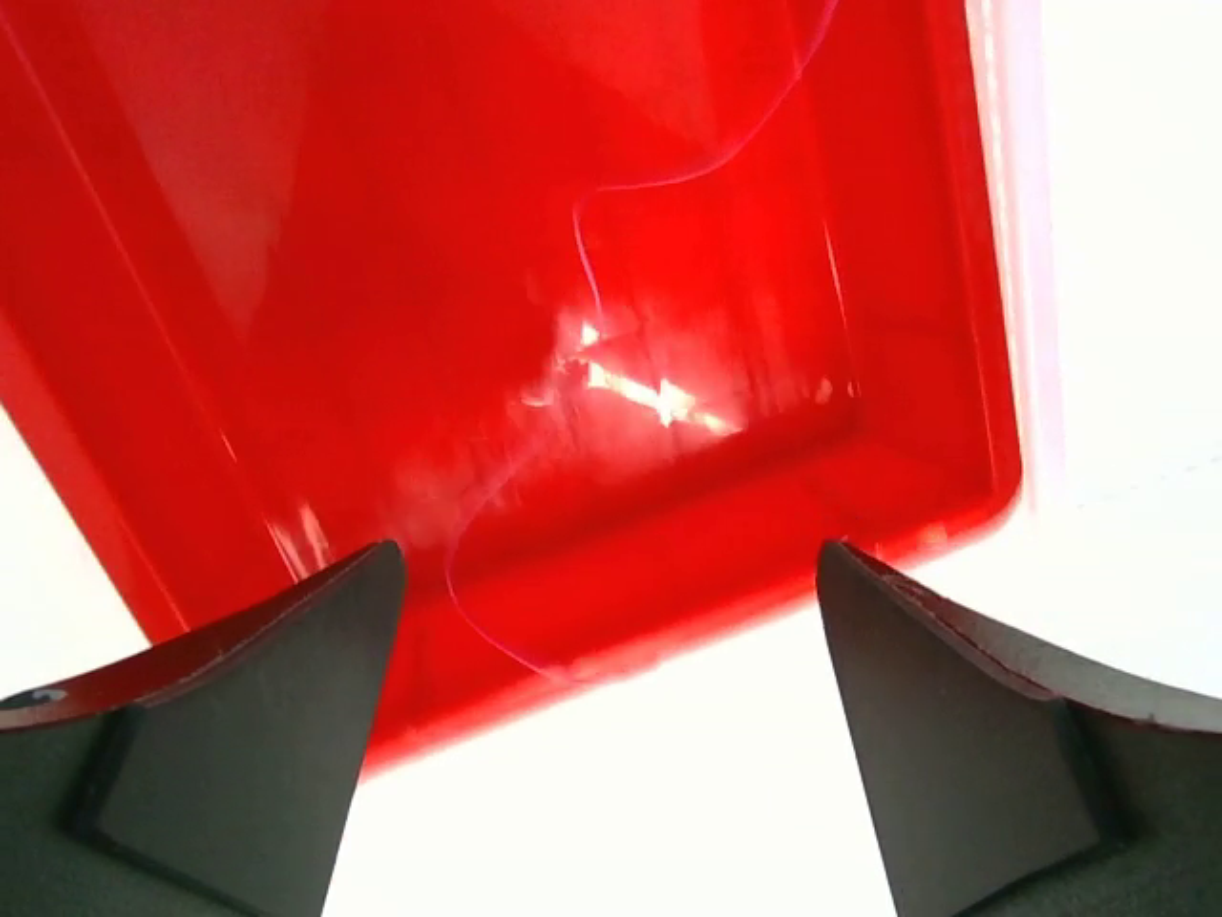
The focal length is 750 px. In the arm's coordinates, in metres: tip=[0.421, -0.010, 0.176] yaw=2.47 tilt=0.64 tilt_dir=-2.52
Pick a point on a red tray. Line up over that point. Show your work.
Red tray: at (289, 285)
Going straight down, the gripper lands at: (531, 407)
Offset right in the picture ≈ -0.086 m
Offset up in the picture ≈ 0.048 m
Picture right, in the arm's axes = (cos(yaw), sin(yaw)) = (cos(2.47), sin(2.47)) = (-0.783, 0.622)
Picture up, in the arm's axes = (-sin(yaw), cos(yaw)) = (-0.622, -0.783)
Move = offset right · picture right + offset up · picture up = -0.086 · (-0.783, 0.622) + 0.048 · (-0.622, -0.783) = (0.037, -0.091) m
New position = tip + move = (0.421, -0.010) + (0.037, -0.091) = (0.458, -0.101) m
Distance to move = √(0.037² + (-0.091)²) = 0.098 m
Already lined up (within 0.02 m)? 0.098 ≥ 0.02, so no
